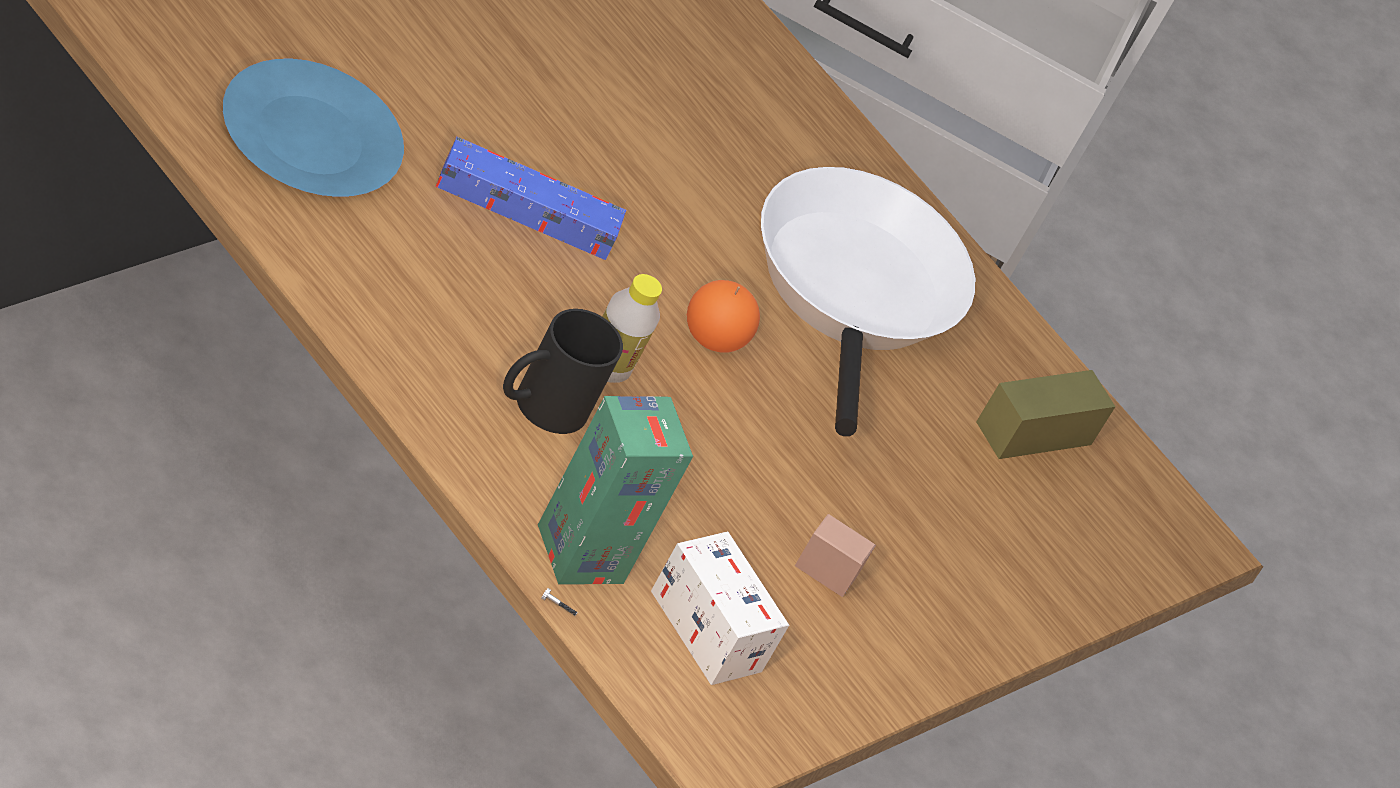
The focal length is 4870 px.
> Tell me the distance between the camera and the box @ (531,198).
A. 7.23 m
B. 4.93 m
B. 4.93 m
> How far away does the block @ (1045,414) sit from the point where this was shot?
A. 2.57 m
B. 1.34 m
C. 9.54 m
D. 4.96 m
D. 4.96 m
> Camera distance of the plate @ (313,127)?
A. 4.93 m
B. 3.34 m
A. 4.93 m
> Where along the depth axis is the point at (870,239), counting from the camera?
A. 2.47 m
B. 5.13 m
B. 5.13 m
> Which would the camera see as farther away: the point at (194,229) or the point at (610,210)?
A. the point at (194,229)
B. the point at (610,210)
A. the point at (194,229)
> Depth reading at the point at (166,193)?
A. 2.71 m
B. 5.91 m
B. 5.91 m
